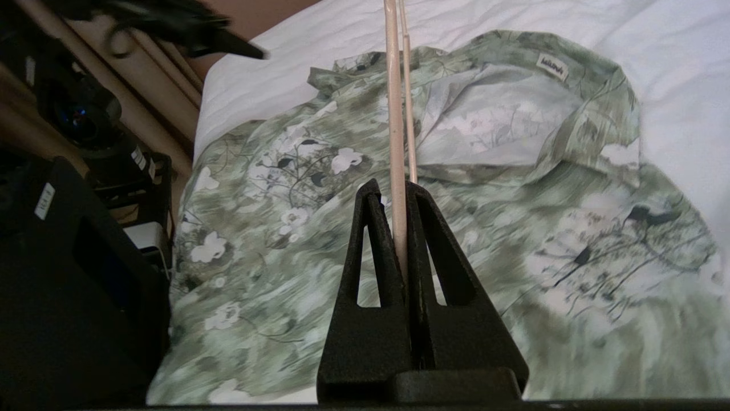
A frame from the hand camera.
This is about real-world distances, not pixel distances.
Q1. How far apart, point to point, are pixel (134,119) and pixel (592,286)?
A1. around 1489 mm

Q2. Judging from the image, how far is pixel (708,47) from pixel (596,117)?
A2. around 169 mm

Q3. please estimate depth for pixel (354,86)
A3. around 518 mm

